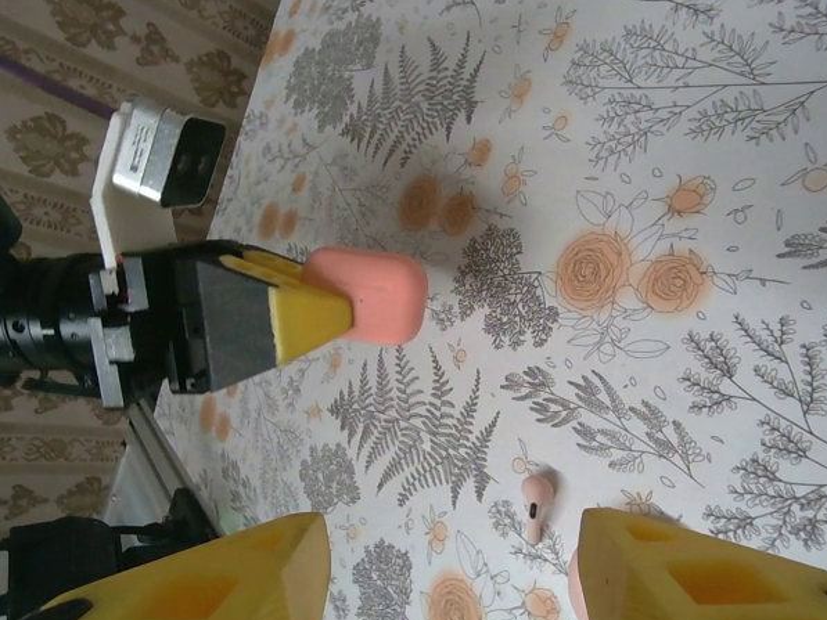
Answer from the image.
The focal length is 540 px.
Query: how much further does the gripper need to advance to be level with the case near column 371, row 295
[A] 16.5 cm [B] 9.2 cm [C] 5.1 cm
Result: [A]
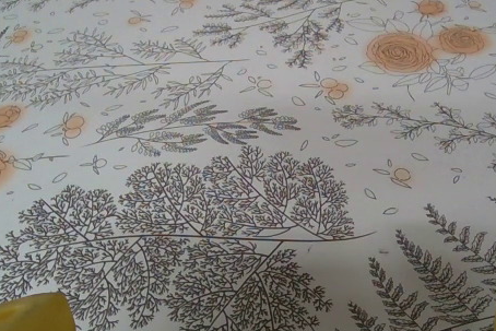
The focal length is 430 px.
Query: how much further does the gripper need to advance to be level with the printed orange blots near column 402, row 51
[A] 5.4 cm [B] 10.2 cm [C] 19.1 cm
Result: [C]
